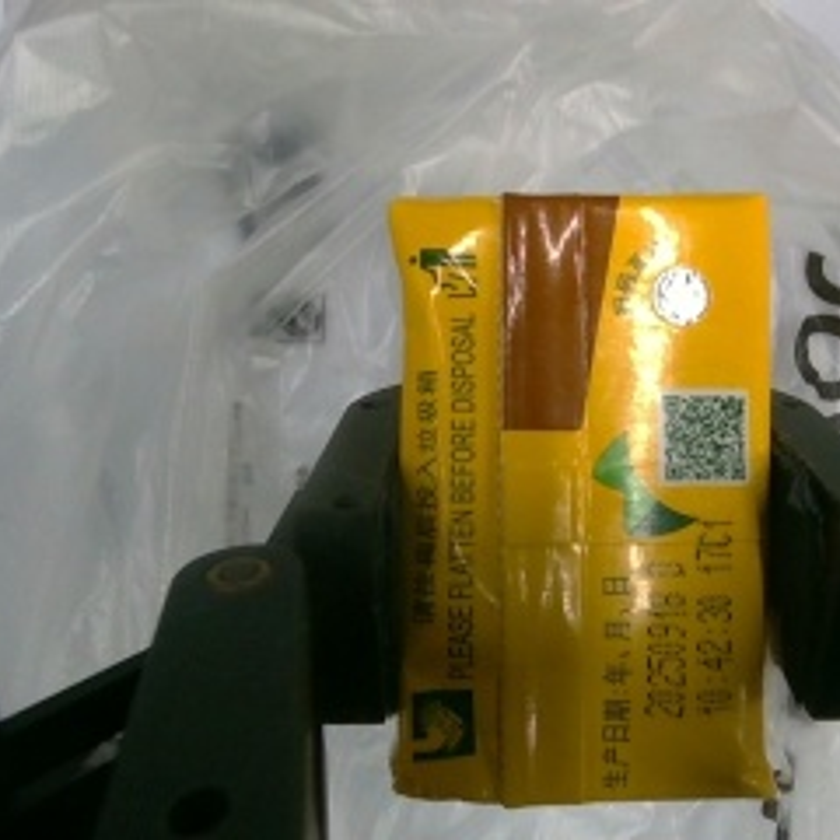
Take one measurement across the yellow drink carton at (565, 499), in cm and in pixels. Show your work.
Actual span ≈ 3.6 cm
Edge pixels: (409, 501), (766, 498)
Span in pixels = sqrt((766 - 409)^2 + (501 - 498)^2) = 357 px
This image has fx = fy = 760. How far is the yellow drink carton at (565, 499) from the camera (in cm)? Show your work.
Depth = focal length * actual span / span in pixels = 760 * 3.6 / 357 = 7.7 cm
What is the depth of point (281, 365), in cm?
22.6
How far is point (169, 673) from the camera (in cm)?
5.4
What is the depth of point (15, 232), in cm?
15.7
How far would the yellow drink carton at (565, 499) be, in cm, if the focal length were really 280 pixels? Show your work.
Depth = focal length * actual span / span in pixels = 280 * 3.6 / 357 = 2.8 cm
